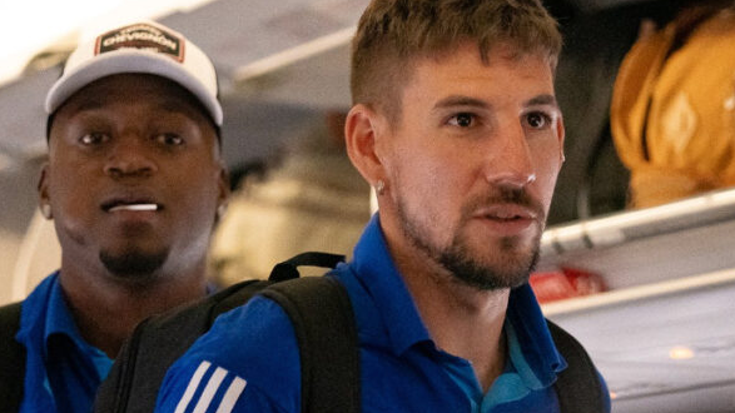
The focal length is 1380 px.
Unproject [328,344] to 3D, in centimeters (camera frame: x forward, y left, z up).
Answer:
(138, 4, -14)

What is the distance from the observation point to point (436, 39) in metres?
1.50

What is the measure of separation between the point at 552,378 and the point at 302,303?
0.36m

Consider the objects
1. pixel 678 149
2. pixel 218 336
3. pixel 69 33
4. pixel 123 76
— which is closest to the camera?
pixel 218 336

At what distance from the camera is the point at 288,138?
4.17 m

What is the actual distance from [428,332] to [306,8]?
1876 mm

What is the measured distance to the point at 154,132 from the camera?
7.08 feet

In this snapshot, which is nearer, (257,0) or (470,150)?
(470,150)

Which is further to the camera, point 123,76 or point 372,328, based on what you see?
point 123,76

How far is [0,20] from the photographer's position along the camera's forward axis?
12.5 feet

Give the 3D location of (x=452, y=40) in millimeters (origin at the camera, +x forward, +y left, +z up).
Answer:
(1502, -92, 179)

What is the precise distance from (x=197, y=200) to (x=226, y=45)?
4.70ft

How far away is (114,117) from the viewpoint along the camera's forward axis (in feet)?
7.02

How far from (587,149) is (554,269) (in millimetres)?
321

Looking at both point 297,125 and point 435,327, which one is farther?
point 297,125

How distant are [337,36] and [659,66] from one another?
890 millimetres

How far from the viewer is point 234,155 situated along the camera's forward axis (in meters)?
4.35

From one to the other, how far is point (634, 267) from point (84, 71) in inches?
52.3

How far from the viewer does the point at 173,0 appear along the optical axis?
3291 millimetres

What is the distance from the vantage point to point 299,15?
3.29 metres

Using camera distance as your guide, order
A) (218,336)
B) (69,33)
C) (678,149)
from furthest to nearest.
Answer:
(69,33), (678,149), (218,336)

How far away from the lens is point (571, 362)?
1690 millimetres

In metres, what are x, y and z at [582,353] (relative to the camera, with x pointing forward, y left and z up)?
(1.72, -0.27, -0.18)
